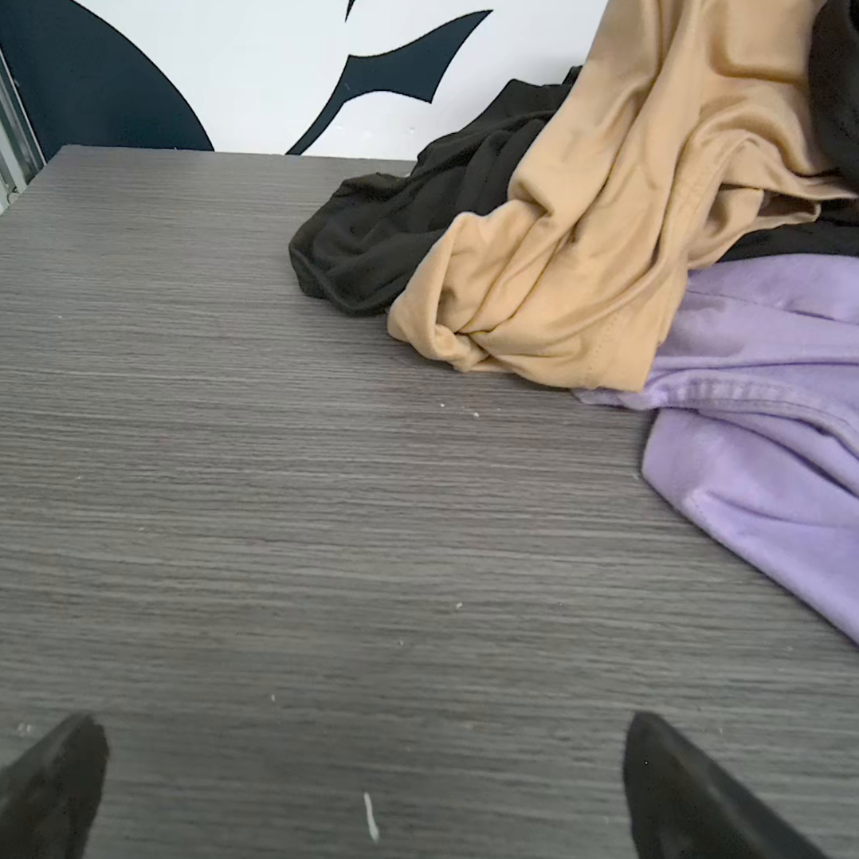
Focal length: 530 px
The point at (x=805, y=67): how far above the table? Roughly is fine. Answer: 10 cm
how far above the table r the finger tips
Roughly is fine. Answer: 6 cm
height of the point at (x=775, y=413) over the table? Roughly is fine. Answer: 3 cm
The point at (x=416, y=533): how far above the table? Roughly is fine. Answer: 0 cm
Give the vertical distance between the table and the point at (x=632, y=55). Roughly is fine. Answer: 10 cm
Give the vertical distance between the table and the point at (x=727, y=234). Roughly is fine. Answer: 5 cm
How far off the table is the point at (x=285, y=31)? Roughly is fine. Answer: 7 cm
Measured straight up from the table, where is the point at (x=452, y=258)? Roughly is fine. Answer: 6 cm
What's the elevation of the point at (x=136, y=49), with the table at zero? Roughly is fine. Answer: 6 cm
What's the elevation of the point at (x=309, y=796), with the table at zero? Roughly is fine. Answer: 0 cm
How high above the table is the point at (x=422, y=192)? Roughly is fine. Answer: 4 cm
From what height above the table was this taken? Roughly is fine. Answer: 17 cm
